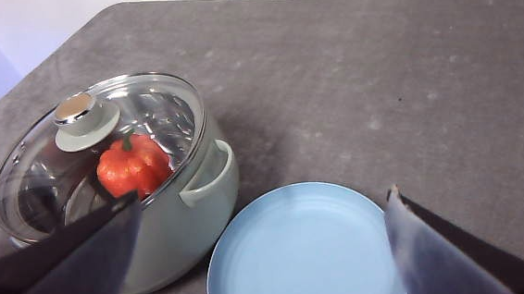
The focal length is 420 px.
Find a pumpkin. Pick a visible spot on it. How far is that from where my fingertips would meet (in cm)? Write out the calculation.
Where the fingertips would meet: pixel (263, 201), depth ≈ 13.4 cm
Pumpkin: pixel (133, 165), depth ≈ 47.0 cm
Ahead = object depth − fingertip depth = 47.0 − 13.4 = 33.6 cm
Right of the fingertips ≈ -14.6 cm
Down from the fingertips ≈ 2.4 cm
Straight-line distance = √(ahead² + right² + down²) = √(33.6² + (-14.6)² + 2.4²) = 36.7 cm
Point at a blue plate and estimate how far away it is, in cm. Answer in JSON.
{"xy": [305, 265], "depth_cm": 43.2}
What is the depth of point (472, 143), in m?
0.484
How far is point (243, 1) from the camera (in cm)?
89.4
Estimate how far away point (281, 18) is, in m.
0.800
